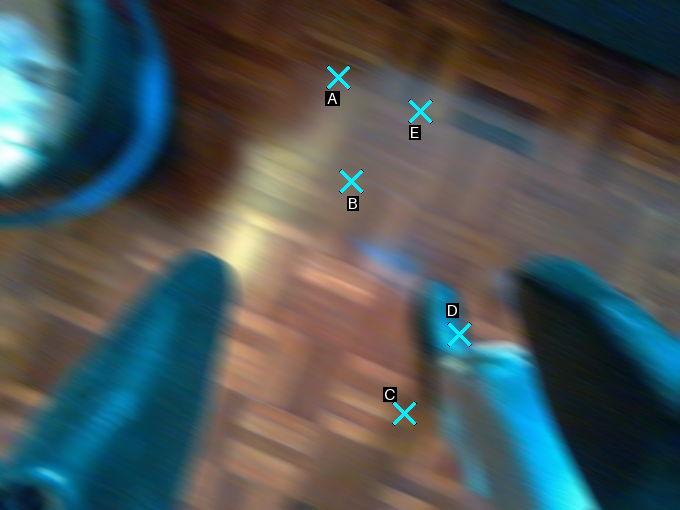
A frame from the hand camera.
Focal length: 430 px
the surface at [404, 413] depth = 644 millimetres
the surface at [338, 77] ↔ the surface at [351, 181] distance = 157 millimetres
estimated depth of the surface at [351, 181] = 648 millimetres
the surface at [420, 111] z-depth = 640 millimetres
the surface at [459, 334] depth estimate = 601 millimetres
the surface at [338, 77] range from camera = 641 millimetres
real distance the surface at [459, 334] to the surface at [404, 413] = 153 millimetres
